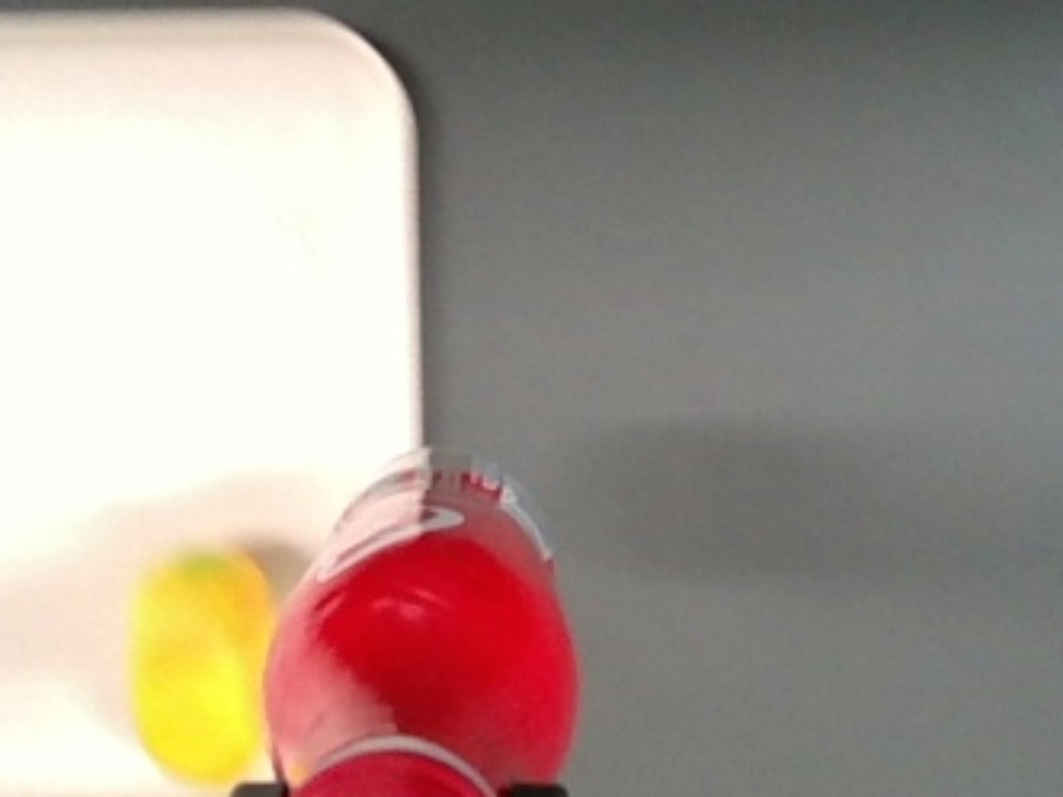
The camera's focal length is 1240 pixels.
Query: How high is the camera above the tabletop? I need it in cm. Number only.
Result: 40.5
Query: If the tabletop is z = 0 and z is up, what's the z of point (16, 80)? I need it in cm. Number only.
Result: 0.0
